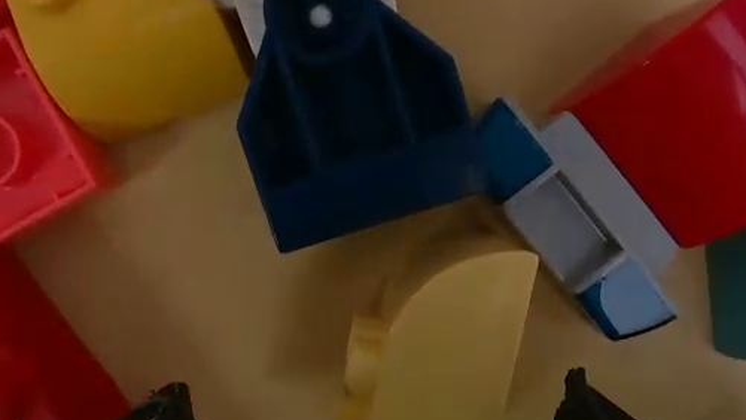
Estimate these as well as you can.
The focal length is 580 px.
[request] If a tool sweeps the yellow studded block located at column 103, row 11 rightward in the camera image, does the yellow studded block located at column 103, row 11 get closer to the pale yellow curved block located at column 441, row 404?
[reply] yes
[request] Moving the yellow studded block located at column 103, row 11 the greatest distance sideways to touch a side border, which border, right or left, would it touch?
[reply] right
